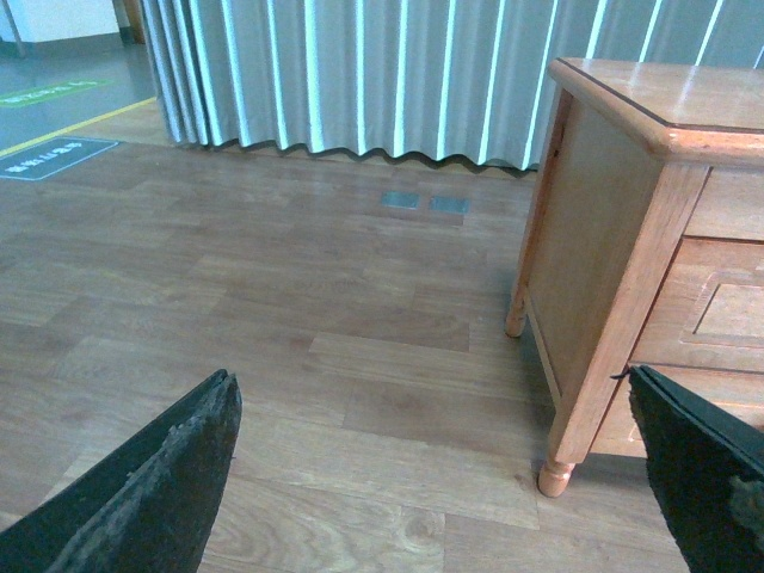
The arm's lateral step to align the jaws with the drawer at (731, 205) is 28.5 cm to the right.
In the gripper's forward direction, the gap from the tips to the wooden nightstand measures 31.2 cm.
Depth-wise, along the approach, the drawer at (731, 205) lies in front of the fingers by 30.2 cm.
Taken left-right from the claw, the wooden nightstand is located 23.1 cm to the right.
